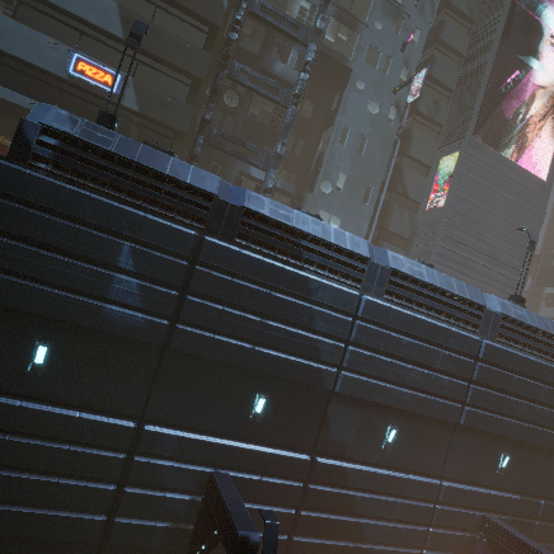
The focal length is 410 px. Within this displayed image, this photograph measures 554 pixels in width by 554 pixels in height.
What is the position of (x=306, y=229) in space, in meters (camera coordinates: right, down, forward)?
(1.06, -1.60, 14.39)

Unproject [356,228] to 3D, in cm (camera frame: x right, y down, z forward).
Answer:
(559, -329, 2879)

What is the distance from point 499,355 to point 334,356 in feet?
25.4

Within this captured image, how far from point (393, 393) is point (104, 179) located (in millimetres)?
12029

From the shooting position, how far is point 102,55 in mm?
21152

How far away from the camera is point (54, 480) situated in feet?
36.1

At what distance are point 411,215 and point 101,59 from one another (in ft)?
74.9

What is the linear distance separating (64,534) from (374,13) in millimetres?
33755

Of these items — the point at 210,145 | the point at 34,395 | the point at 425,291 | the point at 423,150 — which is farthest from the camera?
the point at 423,150

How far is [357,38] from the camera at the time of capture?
2914 centimetres

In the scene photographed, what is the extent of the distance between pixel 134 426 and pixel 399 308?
994 centimetres

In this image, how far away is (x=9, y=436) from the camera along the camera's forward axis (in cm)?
1075

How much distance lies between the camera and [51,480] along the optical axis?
1098 cm

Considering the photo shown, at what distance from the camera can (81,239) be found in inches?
451

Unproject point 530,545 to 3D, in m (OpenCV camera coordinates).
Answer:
(9.46, 10.04, 14.15)

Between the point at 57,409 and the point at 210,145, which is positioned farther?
the point at 210,145

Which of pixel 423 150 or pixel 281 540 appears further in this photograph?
pixel 423 150

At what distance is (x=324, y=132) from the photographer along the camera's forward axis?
101 ft

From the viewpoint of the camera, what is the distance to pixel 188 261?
12.6 metres

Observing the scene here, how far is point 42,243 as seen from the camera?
11.2 m

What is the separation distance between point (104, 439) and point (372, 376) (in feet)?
29.9

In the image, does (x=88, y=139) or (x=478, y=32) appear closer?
(x=88, y=139)

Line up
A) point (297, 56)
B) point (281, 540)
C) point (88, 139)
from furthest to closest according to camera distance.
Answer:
point (297, 56) → point (281, 540) → point (88, 139)
